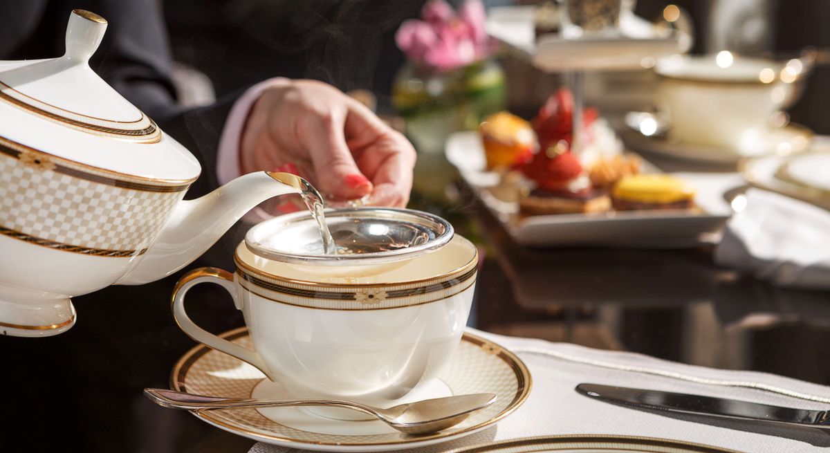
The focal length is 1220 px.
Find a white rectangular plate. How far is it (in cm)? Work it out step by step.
Pixel: (602, 223)
Edges: (447, 158), (723, 223)
Apparent size = √((723 − 447)² + (223 − 158)²) = 284 px
Real size ≈ 18.4 cm
Distance = focal length × real size / apparent size = 1220 × 18.4 / 284 = 79.0 cm
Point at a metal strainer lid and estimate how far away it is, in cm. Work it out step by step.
Pixel: (349, 236)
Edges: (245, 241), (452, 231)
Apparent size = √((452 − 245)² + (241 − 231)²) = 207 px
Real size ≈ 8.8 cm
Distance = focal length × real size / apparent size = 1220 × 8.8 / 207 = 51.9 cm
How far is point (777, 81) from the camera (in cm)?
100.6
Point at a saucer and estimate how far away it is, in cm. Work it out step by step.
Pixel: (342, 434)
Edges: (175, 389), (528, 391)
Apparent size = √((528 − 175)² + (391 − 389)²) = 353 px
Real size ≈ 14.7 cm
Distance = focal length × real size / apparent size = 1220 × 14.7 / 353 = 50.8 cm
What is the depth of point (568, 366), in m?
0.55
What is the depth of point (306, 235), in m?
0.52
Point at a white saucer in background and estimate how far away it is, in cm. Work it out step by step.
Pixel: (715, 153)
Edges: (622, 140), (808, 145)
Apparent size = √((808 − 622)² + (145 − 140)²) = 186 px
Real size ≈ 16.3 cm
Distance = focal length × real size / apparent size = 1220 × 16.3 / 186 = 106.9 cm
